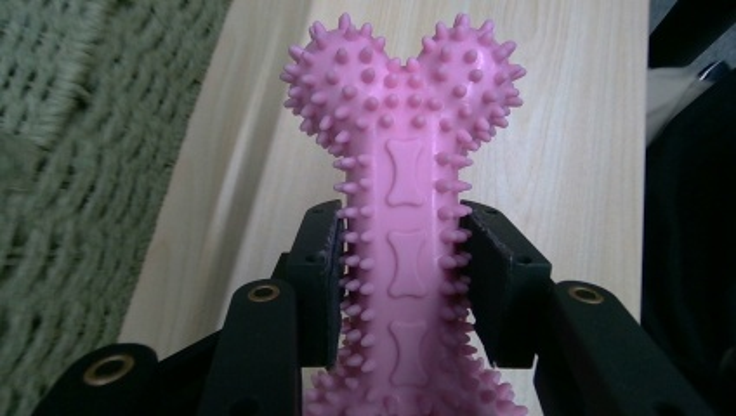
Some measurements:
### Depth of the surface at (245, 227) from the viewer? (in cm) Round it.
about 18 cm

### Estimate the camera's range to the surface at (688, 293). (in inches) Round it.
about 10 in

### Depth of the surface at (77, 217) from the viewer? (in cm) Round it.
about 13 cm

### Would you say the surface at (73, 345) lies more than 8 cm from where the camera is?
yes

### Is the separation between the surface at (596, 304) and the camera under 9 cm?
yes

